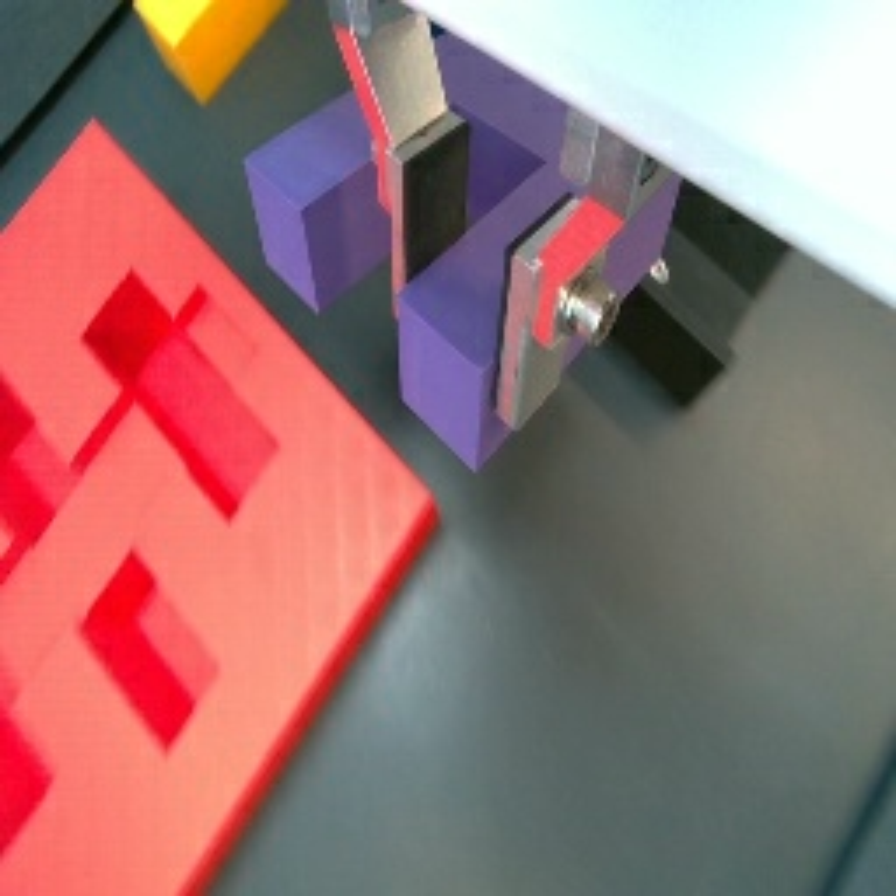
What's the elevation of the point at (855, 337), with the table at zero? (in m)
0.000 metres
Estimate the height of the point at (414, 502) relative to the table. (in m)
0.054 metres
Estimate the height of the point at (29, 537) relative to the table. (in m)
0.044 metres
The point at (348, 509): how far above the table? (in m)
0.054 metres
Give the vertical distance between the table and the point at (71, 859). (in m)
0.053 metres
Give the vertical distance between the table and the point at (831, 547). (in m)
0.000 metres
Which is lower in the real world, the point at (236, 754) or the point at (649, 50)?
the point at (236, 754)
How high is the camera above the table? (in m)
0.285 metres
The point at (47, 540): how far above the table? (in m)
0.043 metres
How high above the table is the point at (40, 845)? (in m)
0.053 metres
